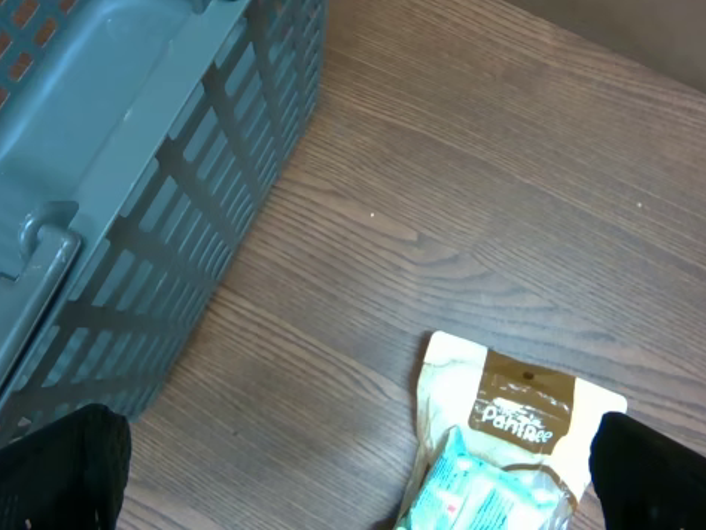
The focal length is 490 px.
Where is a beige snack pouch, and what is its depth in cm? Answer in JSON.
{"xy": [523, 411], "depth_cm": 35.5}
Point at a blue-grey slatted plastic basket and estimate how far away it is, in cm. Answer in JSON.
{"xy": [93, 118], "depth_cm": 42.7}
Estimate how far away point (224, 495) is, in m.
0.379
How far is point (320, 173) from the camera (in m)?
0.434
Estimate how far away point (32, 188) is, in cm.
41.3
